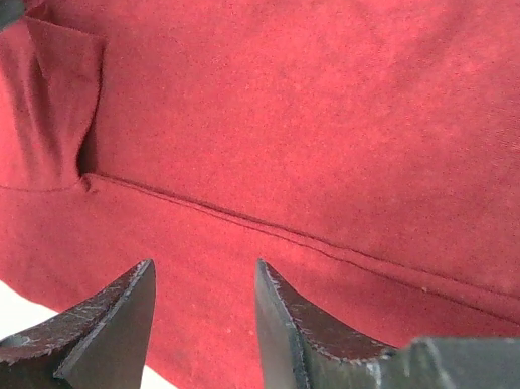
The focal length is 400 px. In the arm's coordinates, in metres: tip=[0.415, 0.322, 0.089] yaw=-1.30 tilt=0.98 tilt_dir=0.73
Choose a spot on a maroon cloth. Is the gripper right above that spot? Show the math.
Maroon cloth: pixel (333, 133)
Spot straight below the gripper: (281, 253)
Gap right in the picture ≈ 0.028 m
Gap up in the picture ≈ 0.059 m
Picture right, in the arm's axes = (cos(yaw), sin(yaw)) = (cos(-1.30), sin(-1.30)) = (0.267, -0.964)
Picture up, in the arm's axes = (-sin(yaw), cos(yaw)) = (0.964, 0.267)
Move = gap right * picture right + gap up * picture up = 0.028 * (0.267, -0.964) + 0.059 * (0.964, 0.267) = (0.064, -0.011) m
New position = tip + move = (0.415, 0.322) + (0.064, -0.011) = (0.479, 0.311) m
Distance to move = sqrt(0.064^2 + (-0.011)^2) = 0.065 m
Lined up (within 0.02 m)? 0.065 >= 0.02, so no
